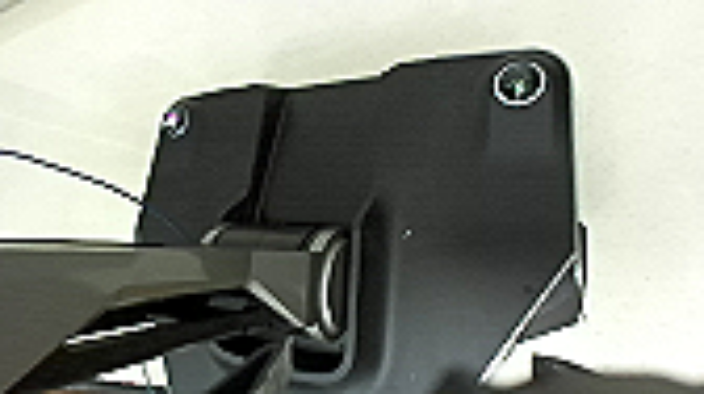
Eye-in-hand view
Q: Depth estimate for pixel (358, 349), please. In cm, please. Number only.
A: 41
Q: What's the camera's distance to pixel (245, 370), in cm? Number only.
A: 13
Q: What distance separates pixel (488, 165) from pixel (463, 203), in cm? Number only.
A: 5
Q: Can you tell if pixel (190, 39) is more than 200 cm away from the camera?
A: no
